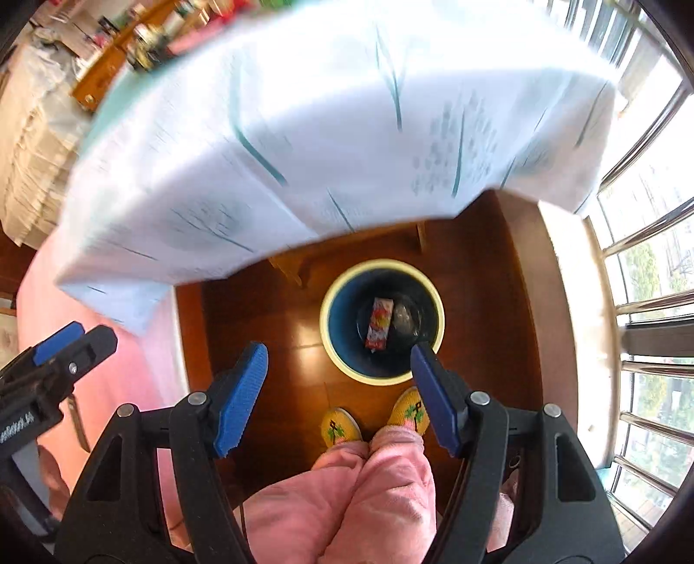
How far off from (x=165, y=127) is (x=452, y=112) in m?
0.200

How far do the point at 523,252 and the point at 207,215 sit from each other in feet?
2.145

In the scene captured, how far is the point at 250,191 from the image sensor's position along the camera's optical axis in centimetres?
16.6

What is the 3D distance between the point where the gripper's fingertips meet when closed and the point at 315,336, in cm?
65.0

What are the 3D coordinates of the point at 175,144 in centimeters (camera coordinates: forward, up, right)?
(13.6, 8.4, -10.8)

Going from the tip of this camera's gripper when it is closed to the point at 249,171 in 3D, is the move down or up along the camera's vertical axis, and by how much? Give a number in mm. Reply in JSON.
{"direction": "up", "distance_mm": 98}

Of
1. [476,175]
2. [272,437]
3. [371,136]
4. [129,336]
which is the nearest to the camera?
[371,136]

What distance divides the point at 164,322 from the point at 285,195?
1.771ft

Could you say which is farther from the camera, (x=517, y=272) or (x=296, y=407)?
(x=296, y=407)

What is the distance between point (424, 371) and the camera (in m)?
0.096

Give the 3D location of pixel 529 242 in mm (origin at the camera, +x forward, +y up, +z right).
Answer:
(486, 69, 424)

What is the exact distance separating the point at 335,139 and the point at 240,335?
0.795 m

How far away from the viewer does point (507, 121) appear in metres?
0.134

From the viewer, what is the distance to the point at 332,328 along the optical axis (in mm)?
530

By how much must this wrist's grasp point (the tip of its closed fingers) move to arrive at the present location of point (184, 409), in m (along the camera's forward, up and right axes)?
(-0.064, -0.006, -0.049)

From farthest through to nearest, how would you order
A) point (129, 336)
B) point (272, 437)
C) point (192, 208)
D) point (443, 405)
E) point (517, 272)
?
1. point (272, 437)
2. point (517, 272)
3. point (129, 336)
4. point (192, 208)
5. point (443, 405)

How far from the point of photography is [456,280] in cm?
69.3

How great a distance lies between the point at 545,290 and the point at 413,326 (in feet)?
1.133

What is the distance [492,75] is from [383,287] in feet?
1.867

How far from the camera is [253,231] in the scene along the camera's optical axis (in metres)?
0.219

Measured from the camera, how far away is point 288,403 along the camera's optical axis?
2.413ft

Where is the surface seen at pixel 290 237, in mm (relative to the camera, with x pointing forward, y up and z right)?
(250, 34, -47)

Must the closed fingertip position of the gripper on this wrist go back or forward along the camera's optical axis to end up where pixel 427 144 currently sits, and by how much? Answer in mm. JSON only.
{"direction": "forward", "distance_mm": 23}

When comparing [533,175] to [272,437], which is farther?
[272,437]

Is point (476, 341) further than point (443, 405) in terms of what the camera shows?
Yes

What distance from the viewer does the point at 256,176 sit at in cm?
15.3

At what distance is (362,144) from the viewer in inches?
5.70
